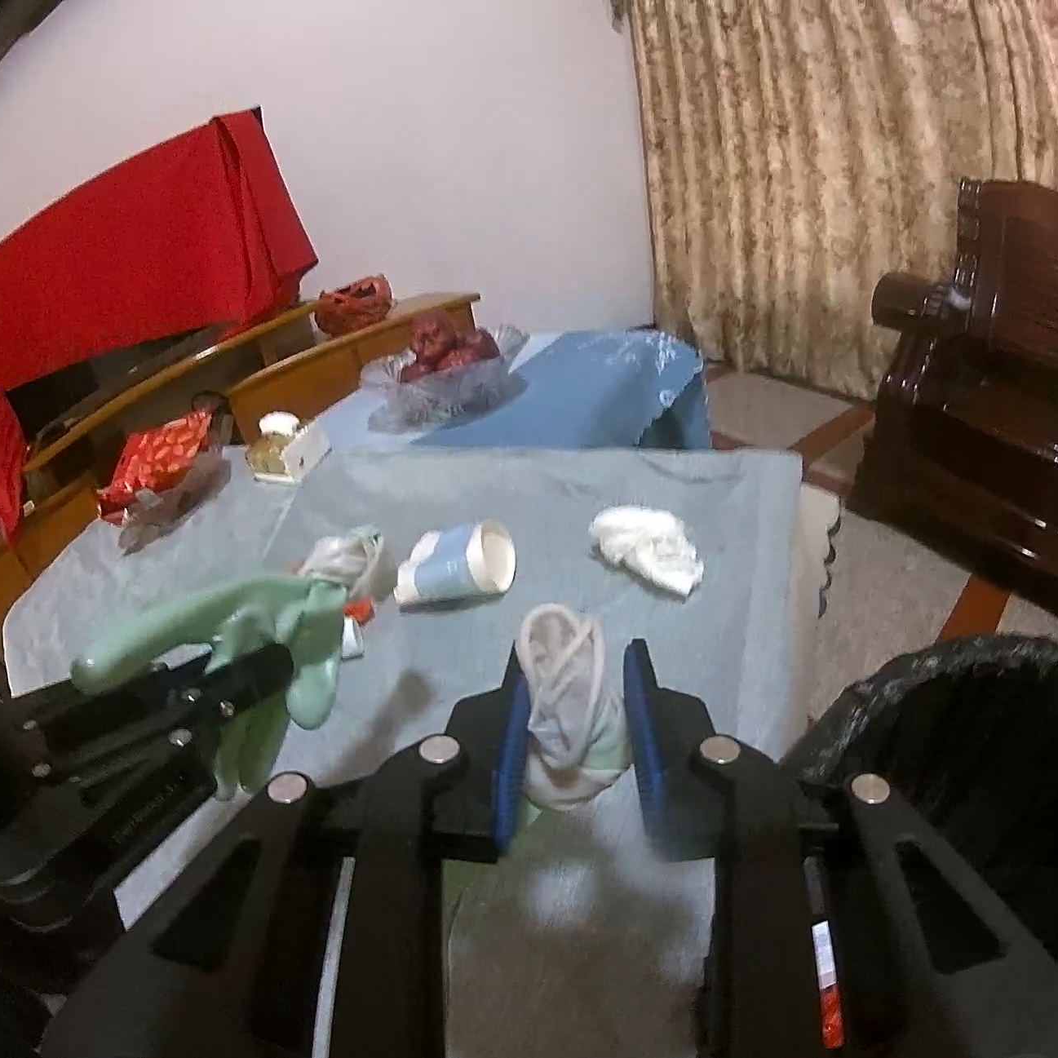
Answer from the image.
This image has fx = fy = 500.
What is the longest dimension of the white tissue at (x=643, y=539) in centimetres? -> 8.7
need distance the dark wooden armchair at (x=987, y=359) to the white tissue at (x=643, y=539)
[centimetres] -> 147.7
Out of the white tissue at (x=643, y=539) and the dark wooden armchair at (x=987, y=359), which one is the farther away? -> dark wooden armchair
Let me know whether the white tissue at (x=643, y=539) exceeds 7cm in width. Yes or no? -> No
